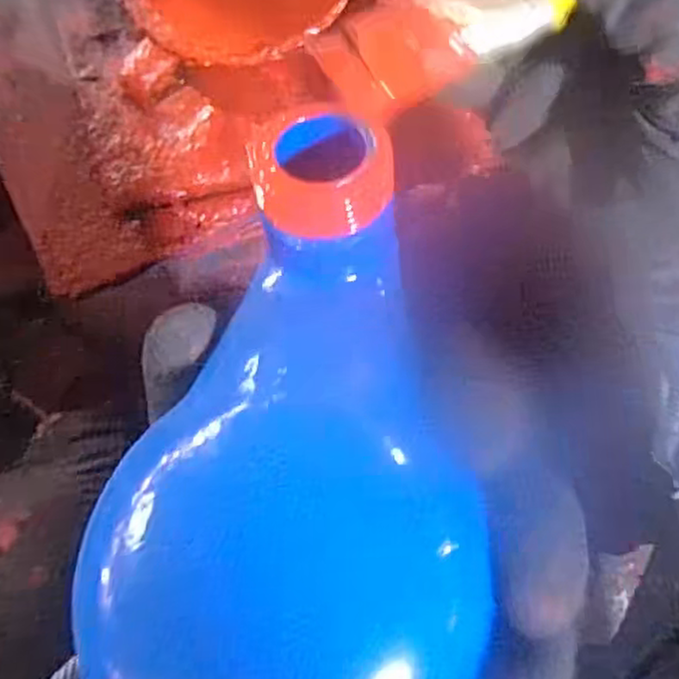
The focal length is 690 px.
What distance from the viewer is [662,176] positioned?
201mm

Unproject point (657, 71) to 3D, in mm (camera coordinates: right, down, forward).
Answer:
(88, -74, 174)

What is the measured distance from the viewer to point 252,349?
0.531 ft

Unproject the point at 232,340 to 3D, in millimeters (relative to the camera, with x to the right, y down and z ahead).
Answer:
(-24, -1, 162)

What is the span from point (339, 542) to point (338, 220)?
0.228 feet

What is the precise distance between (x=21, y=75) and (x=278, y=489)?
1.519 feet

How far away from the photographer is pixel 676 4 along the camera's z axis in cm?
16.7

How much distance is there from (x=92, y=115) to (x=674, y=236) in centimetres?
38.5

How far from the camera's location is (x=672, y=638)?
1.272 feet

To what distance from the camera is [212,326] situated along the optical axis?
166 mm

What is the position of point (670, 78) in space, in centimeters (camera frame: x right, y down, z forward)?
(9.2, -7.2, 17.5)

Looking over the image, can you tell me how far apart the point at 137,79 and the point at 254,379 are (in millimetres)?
272

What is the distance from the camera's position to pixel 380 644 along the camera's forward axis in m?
0.141

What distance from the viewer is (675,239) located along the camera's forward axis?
21.9cm

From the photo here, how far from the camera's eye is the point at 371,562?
14.6 cm

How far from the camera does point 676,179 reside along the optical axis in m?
0.200
